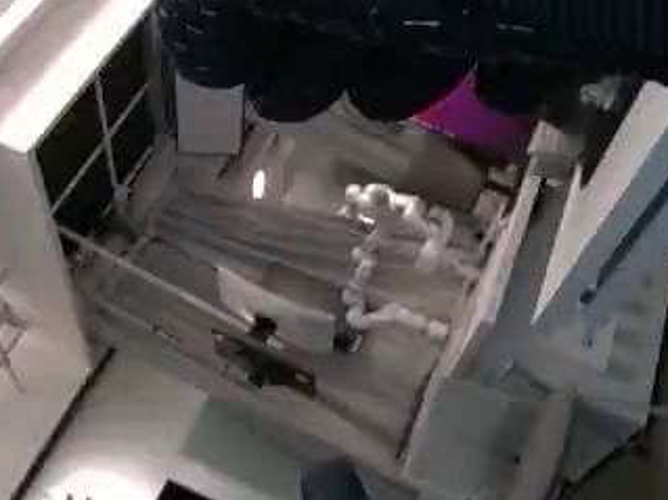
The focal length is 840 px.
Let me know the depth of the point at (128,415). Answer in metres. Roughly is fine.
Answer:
4.50 metres.
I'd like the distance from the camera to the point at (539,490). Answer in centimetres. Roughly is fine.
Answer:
278 centimetres, roughly.
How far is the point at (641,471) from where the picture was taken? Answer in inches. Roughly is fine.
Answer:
It's roughly 124 inches from the lens.
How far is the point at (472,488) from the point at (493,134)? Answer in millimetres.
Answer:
About 1606 millimetres apart.
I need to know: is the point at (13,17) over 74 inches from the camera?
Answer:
yes
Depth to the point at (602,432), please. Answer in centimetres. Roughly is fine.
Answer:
Somewhere near 333 centimetres.
